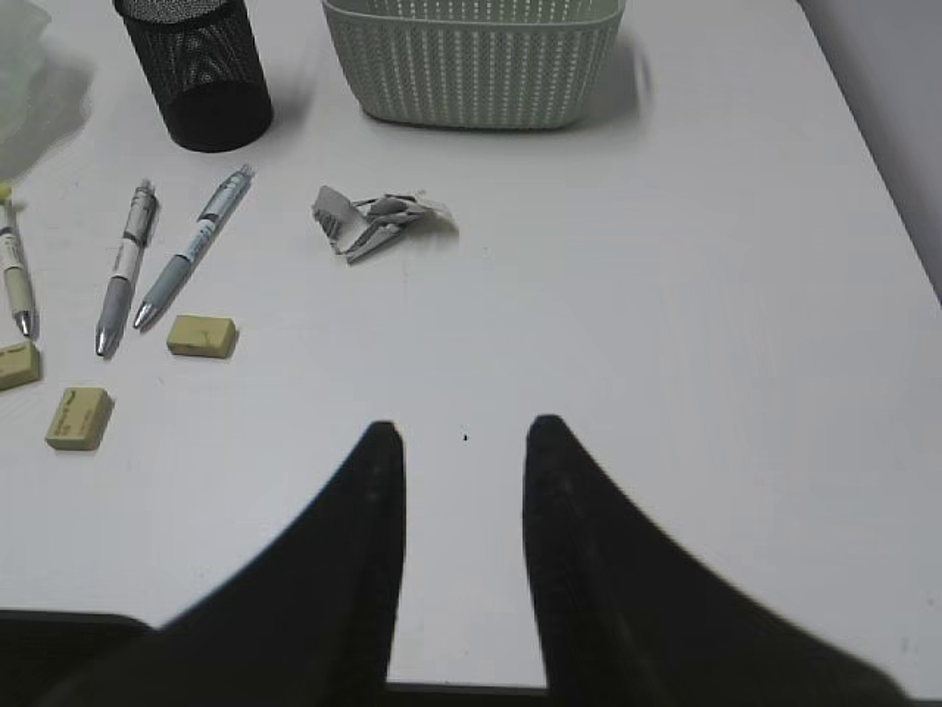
> If the camera turned away from the yellow eraser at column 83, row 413 by mistake, from which edge of the view would the yellow eraser leave, right or left?
left
> If you cut the picture in two and binned the half with the yellow eraser, which half, left or right, did you bin?
left
